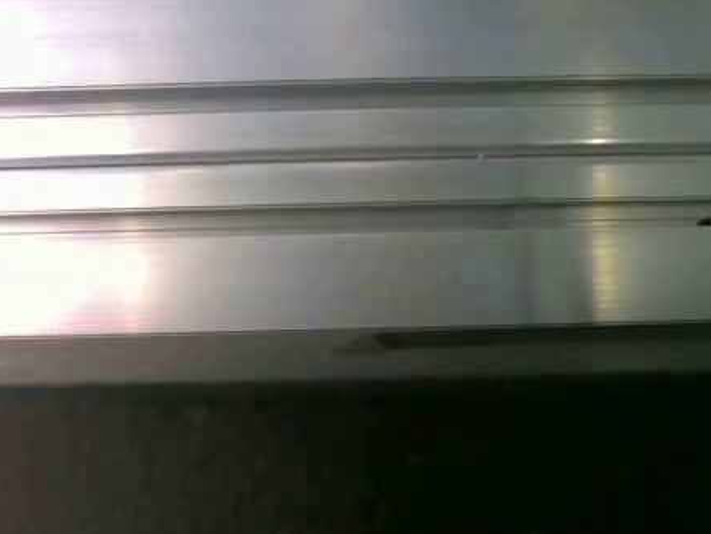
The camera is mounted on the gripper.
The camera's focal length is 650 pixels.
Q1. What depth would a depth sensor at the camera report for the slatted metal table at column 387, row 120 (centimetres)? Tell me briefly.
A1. Roughly 21.3 cm from the viewpoint.

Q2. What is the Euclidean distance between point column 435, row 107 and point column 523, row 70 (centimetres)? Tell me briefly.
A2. That's roughly 3.1 cm.

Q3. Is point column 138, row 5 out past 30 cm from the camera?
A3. no

